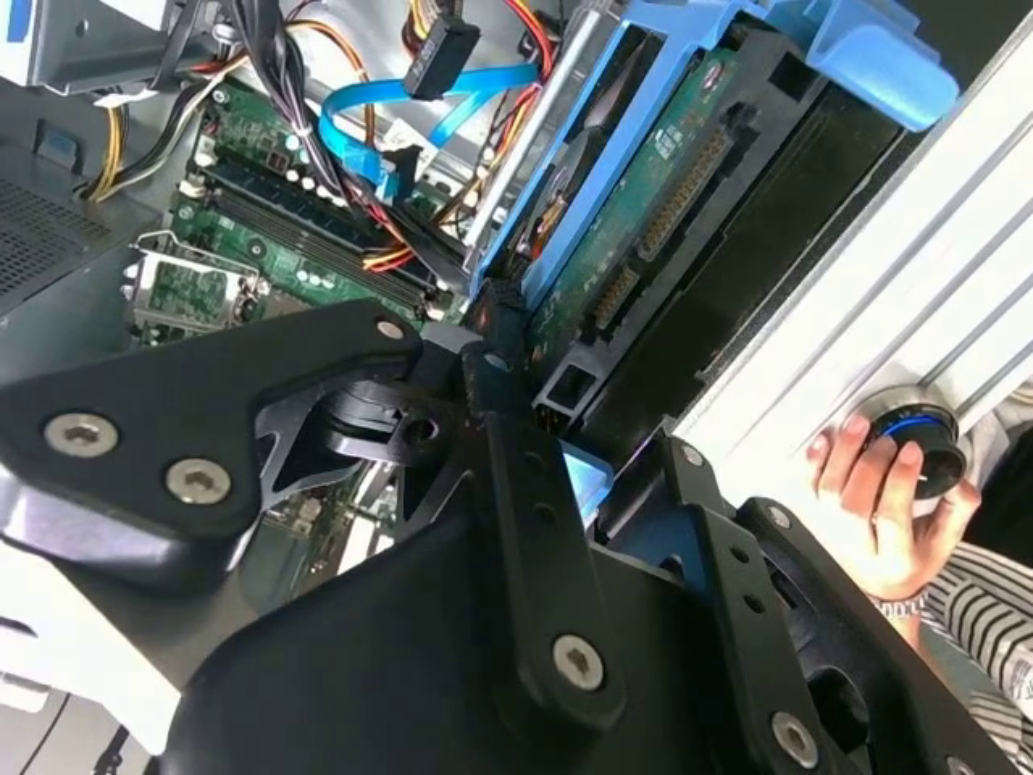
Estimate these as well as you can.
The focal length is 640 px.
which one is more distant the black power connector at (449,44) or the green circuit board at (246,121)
green circuit board

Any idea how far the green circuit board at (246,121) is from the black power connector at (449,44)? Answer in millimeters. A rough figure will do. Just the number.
216

